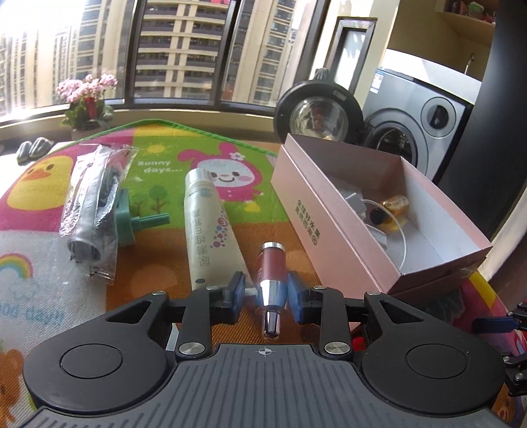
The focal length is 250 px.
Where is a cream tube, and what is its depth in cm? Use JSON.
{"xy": [214, 254], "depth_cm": 17.2}
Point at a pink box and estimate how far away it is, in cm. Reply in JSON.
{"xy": [447, 247], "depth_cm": 25.1}
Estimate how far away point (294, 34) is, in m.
1.596
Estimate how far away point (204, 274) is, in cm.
16.1
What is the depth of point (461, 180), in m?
0.761
